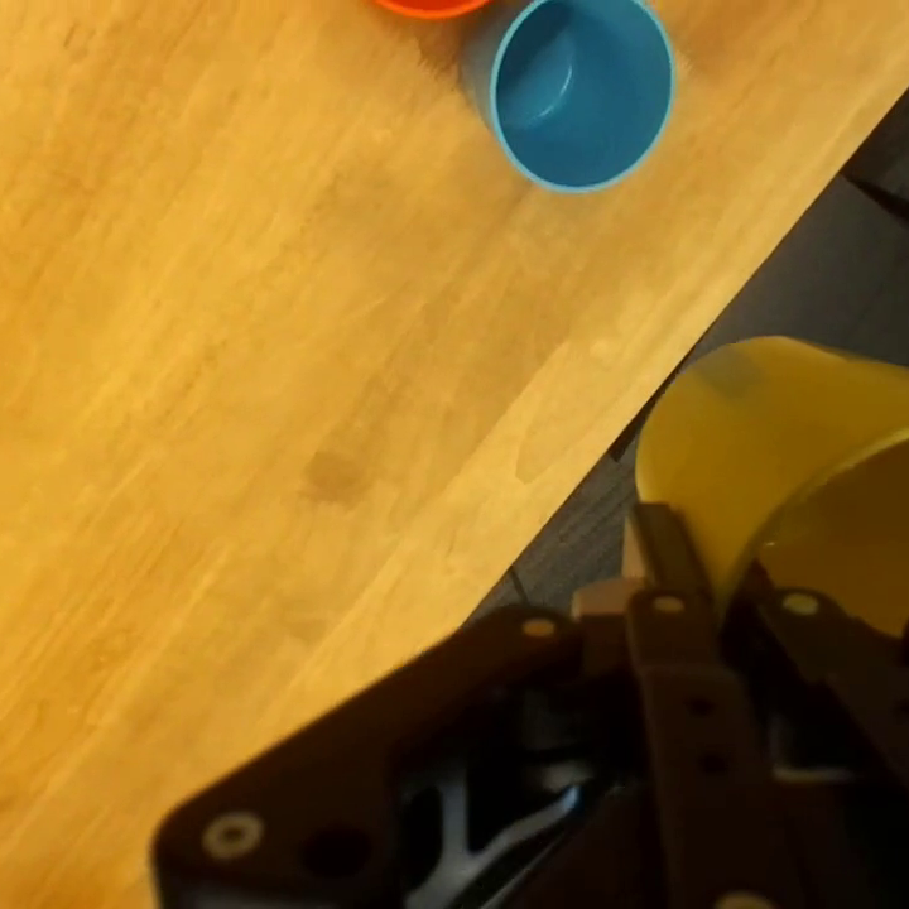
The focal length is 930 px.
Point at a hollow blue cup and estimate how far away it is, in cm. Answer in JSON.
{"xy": [586, 94], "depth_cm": 42.3}
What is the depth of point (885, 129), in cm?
131.3
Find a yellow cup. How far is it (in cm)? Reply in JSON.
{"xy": [807, 404], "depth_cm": 15.5}
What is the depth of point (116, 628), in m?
0.51
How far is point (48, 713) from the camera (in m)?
0.52
